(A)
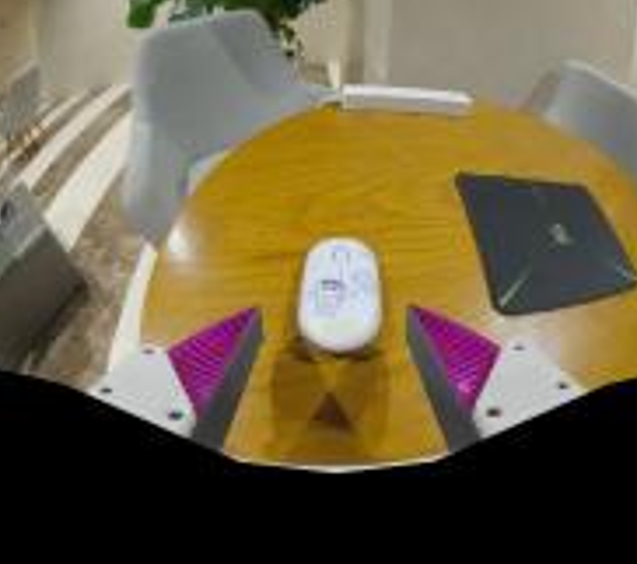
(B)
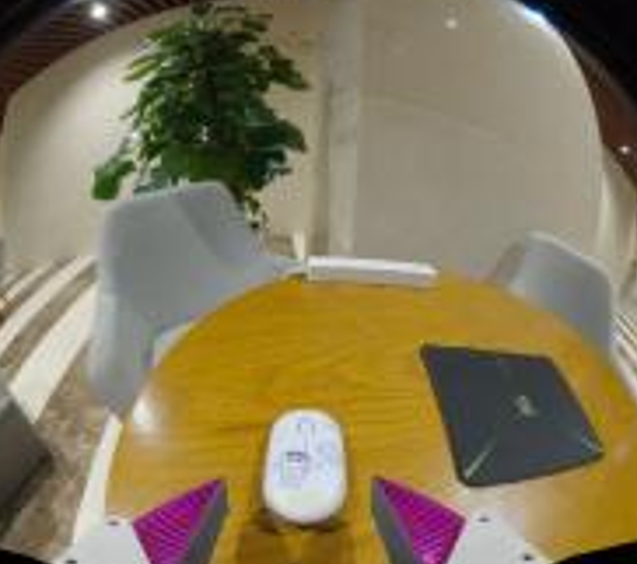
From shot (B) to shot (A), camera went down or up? down
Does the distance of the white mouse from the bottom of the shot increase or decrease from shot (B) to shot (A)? increase
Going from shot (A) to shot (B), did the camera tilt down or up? up
